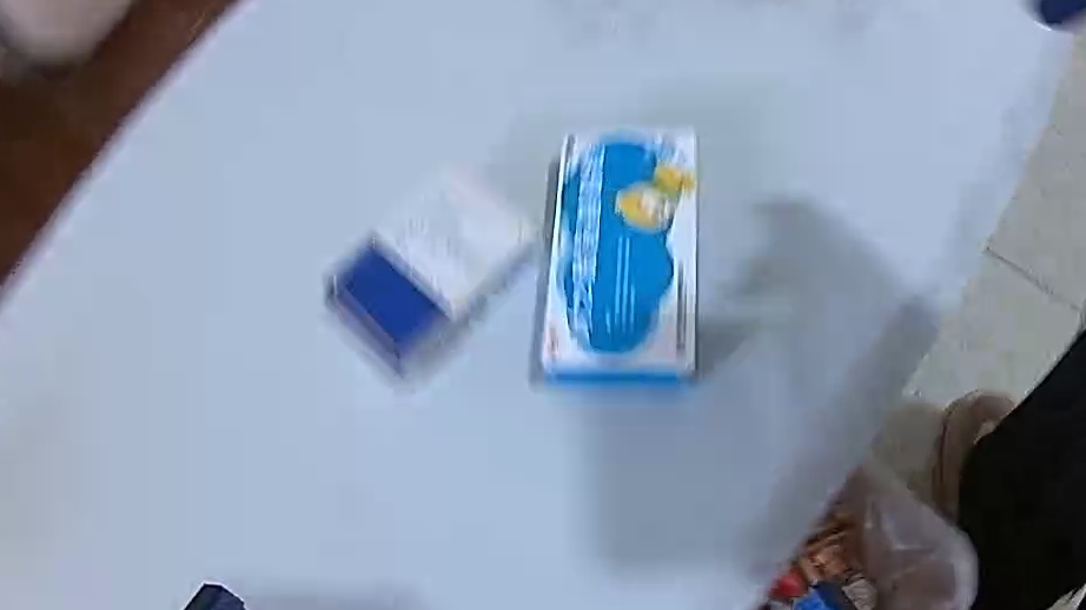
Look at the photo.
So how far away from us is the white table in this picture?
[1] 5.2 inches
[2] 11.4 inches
2
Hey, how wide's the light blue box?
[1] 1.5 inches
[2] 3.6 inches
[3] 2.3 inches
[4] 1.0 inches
3
